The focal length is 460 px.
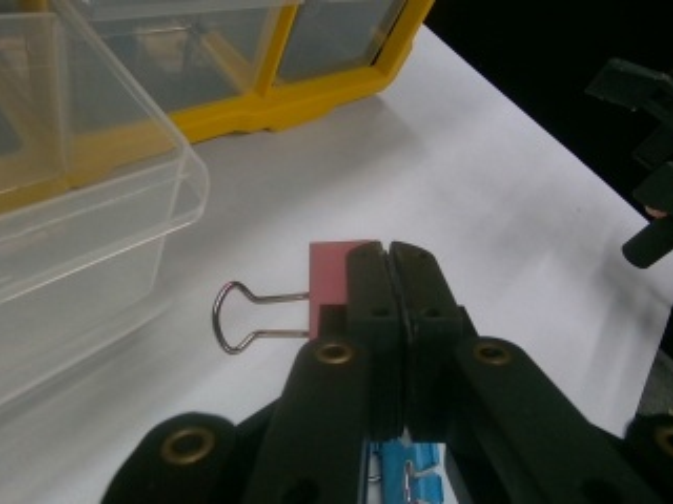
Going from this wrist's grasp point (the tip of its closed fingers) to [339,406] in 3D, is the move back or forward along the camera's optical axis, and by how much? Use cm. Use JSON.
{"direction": "back", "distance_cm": 5.2}

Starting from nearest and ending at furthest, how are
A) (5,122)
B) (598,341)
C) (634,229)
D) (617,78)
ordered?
(5,122)
(617,78)
(598,341)
(634,229)

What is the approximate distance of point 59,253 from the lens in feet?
0.348

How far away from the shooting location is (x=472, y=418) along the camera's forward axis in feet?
0.216

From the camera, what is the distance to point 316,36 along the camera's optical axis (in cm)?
28.3

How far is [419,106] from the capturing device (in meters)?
0.400

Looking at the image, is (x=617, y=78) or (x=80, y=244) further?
(x=617, y=78)

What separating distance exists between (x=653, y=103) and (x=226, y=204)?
0.898 feet

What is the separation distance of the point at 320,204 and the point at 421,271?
0.631 feet

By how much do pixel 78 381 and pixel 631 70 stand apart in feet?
1.095

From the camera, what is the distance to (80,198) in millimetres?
105

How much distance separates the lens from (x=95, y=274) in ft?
0.491

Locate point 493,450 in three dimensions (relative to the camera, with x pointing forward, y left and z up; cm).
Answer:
(5.9, -2.0, -2.6)

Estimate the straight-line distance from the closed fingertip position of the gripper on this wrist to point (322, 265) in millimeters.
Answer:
15

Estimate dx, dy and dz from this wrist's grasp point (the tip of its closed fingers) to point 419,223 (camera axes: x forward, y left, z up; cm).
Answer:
(19.8, -4.5, 2.7)

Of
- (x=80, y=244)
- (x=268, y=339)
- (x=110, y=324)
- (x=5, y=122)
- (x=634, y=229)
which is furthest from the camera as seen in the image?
(x=634, y=229)

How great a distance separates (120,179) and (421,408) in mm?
87

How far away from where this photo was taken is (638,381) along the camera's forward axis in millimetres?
310

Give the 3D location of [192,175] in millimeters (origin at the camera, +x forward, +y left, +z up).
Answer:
(125, 39, 21)

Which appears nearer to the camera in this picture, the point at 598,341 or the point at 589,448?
the point at 589,448

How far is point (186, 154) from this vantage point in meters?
0.122

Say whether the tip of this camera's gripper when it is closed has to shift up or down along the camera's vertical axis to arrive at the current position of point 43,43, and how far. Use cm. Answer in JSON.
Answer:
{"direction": "up", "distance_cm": 7.3}

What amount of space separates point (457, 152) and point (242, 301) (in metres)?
0.240

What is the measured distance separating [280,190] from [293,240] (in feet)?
0.121

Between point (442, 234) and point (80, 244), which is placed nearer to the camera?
point (80, 244)

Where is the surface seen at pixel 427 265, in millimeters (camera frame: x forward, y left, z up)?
(101, -20, -3)

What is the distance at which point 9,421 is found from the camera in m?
0.162
